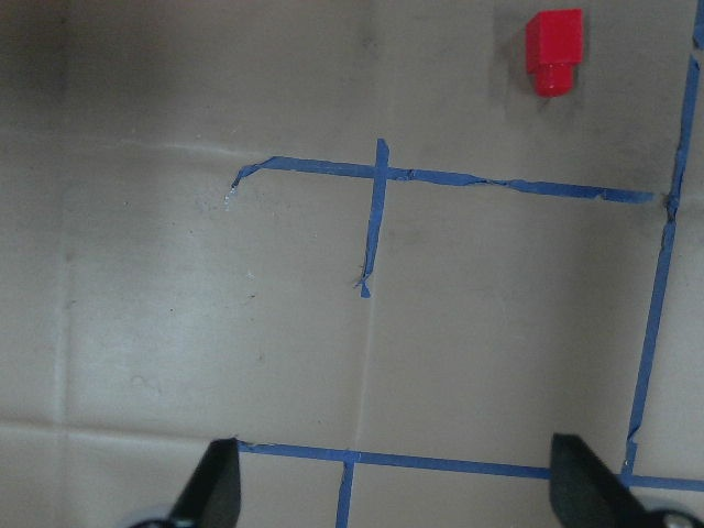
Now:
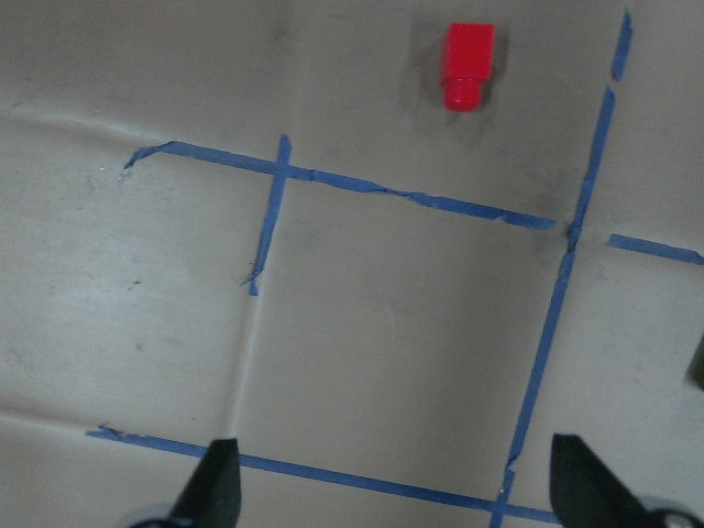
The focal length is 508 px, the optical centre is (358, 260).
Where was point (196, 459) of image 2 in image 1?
[323, 462]
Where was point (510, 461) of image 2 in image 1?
[632, 433]
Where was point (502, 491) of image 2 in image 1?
[626, 463]
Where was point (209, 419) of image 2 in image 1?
[333, 422]
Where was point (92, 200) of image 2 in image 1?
[203, 222]
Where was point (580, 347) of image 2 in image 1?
[689, 313]
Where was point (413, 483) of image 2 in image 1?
[536, 464]
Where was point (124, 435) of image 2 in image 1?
[254, 445]
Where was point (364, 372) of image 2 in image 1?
[479, 360]
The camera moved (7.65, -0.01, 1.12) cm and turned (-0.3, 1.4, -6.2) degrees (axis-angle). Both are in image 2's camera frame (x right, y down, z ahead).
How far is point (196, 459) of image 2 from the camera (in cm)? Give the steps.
In image 1: (323, 462)
Lens distortion: small
Without the rotation = (323, 462) rotated by (0.3, -1.4, 6.2) degrees = (289, 454)
Shift in x = 289 - 196 = 93 px
Pixels from centre = 289 - 358 = -69 px
Depth = (focal length * move right - pixels from centre * move ahead) / shift = (508 * 7.65 - (-69) * 1.12) / 93 = (3886.2 - (-77.28)) / 93 = 3963.48 / 93 = 42.6 cm
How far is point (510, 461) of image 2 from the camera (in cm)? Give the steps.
In image 1: (632, 433)
Lens distortion: small
Without the rotation = (632, 433) rotated by (0.3, -1.4, 6.2) degrees = (596, 455)
Shift in x = 596 - 510 = 86 px
Pixels from centre = 596 - 358 = 238 px
Depth = (focal length * move right - pixels from centre * move ahead) / shift = (508 * 7.65 - 238 * 1.12) / 86 = (3886.2 - 266.56) / 86 = 3619.64 / 86 = 42.1 cm
